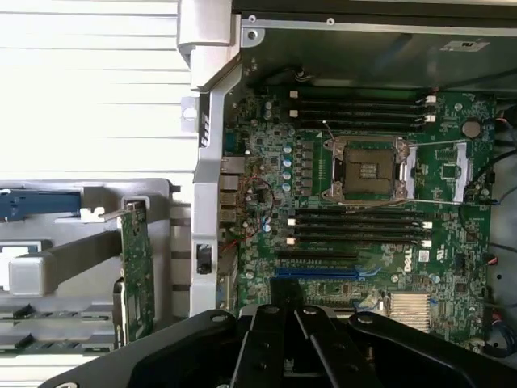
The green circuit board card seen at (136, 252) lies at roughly 32 cm from the camera.
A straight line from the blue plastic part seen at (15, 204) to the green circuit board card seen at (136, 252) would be 11 cm long.
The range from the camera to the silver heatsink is 36 cm.
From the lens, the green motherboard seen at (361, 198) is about 36 cm away.
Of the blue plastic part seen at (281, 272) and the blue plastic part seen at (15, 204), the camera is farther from the blue plastic part seen at (281, 272).
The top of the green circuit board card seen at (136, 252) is 8 cm above the tabletop.
